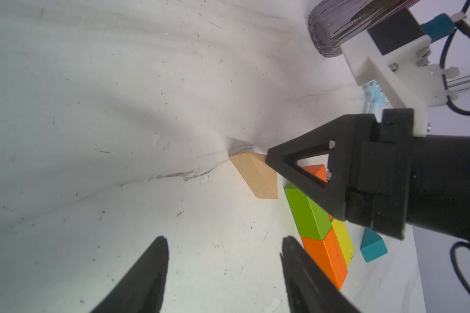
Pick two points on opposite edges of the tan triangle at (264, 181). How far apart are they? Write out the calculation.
Real size ≈ 5.4 cm
Edges: (244, 152), (276, 198)
Apparent size = √((276 - 244)² + (198 - 152)²) = 56 px
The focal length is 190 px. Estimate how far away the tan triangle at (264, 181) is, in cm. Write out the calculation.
Distance = focal length × real size / apparent size = 190 × 5.4 / 56 = 18.3 cm
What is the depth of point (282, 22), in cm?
32.1
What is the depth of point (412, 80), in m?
0.144
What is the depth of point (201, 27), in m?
0.212
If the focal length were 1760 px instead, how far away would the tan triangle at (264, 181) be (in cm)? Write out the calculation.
Distance = focal length × real size / apparent size = 1760 × 5.4 / 56 = 169.7 cm
